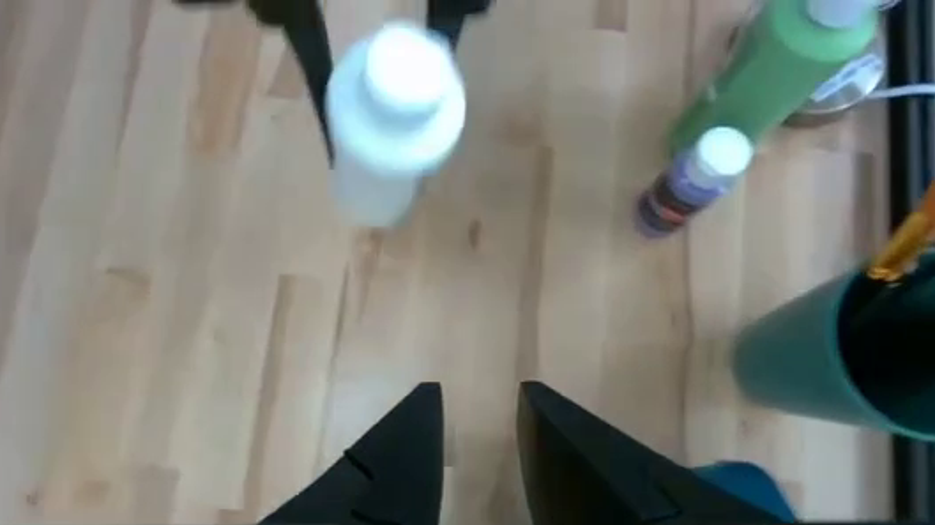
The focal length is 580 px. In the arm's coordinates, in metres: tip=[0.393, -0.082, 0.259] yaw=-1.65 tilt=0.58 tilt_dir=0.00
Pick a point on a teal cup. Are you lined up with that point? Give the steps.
Teal cup: at (896, 372)
Going straight down, the gripper lands at: (476, 436)
Gap right in the image ≈ 0.219 m
Gap up in the image ≈ 0.031 m
Image right, in the arm's axes = (cos(yaw), sin(yaw)) = (cos(-1.65), sin(-1.65)) = (-0.079, -0.997)
Image up, in the arm's axes = (-sin(yaw), cos(yaw)) = (0.997, -0.079)
Move = gap right × image right + gap up × image up = 0.219 × (-0.079, -0.997) + 0.031 × (0.997, -0.079) = (0.014, -0.221) m
New position = tip + move = (0.393, -0.082) + (0.014, -0.221) = (0.407, -0.303) m
Length of the move = √(0.014² + (-0.221)²) = 0.221 m
Lined up (within 0.02 m)? 0.221 ≥ 0.02, so no
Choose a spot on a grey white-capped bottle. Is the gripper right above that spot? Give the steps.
Grey white-capped bottle: at (395, 91)
Going straight down, the gripper lands at: (476, 436)
Gap right in the image ≈ -0.025 m
Gap up in the image ≈ 0.095 m
Image right, in the arm's axes = (cos(yaw), sin(yaw)) = (cos(-1.65), sin(-1.65)) = (-0.079, -0.997)
Image up, in the arm's axes = (-sin(yaw), cos(yaw)) = (0.997, -0.079)
Move = gap right × image right + gap up × image up = -0.025 × (-0.079, -0.997) + 0.095 × (0.997, -0.079) = (0.097, 0.017) m
New position = tip + move = (0.393, -0.082) + (0.097, 0.017) = (0.490, -0.065) m
Length of the move = √(0.097² + 0.017²) = 0.098 m
Lined up (within 0.02 m)? 0.098 ≥ 0.02, so no
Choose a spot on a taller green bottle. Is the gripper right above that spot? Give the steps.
Taller green bottle: at (806, 36)
Going straight down, the gripper lands at: (476, 436)
Gap right in the image ≈ 0.152 m
Gap up in the image ≈ 0.178 m
Image right, in the arm's axes = (cos(yaw), sin(yaw)) = (cos(-1.65), sin(-1.65)) = (-0.079, -0.997)
Image up, in the arm's axes = (-sin(yaw), cos(yaw)) = (0.997, -0.079)
Move = gap right × image right + gap up × image up = 0.152 × (-0.079, -0.997) + 0.178 × (0.997, -0.079) = (0.165, -0.166) m
New position = tip + move = (0.393, -0.082) + (0.165, -0.166) = (0.558, -0.248) m
Length of the move = √(0.165² + (-0.166)²) = 0.234 m
Lined up (within 0.02 m)? 0.234 ≥ 0.02, so no
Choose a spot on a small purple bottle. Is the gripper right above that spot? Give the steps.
Small purple bottle: at (709, 167)
Going straight down, the gripper lands at: (476, 436)
Gap right in the image ≈ 0.120 m
Gap up in the image ≈ 0.134 m
Image right, in the arm's axes = (cos(yaw), sin(yaw)) = (cos(-1.65), sin(-1.65)) = (-0.079, -0.997)
Image up, in the arm's axes = (-sin(yaw), cos(yaw)) = (0.997, -0.079)
Move = gap right × image right + gap up × image up = 0.120 × (-0.079, -0.997) + 0.134 × (0.997, -0.079) = (0.124, -0.130) m
New position = tip + move = (0.393, -0.082) + (0.124, -0.130) = (0.517, -0.212) m
Length of the move = √(0.124² + (-0.130)²) = 0.180 m
Lined up (within 0.02 m)? 0.180 ≥ 0.02, so no
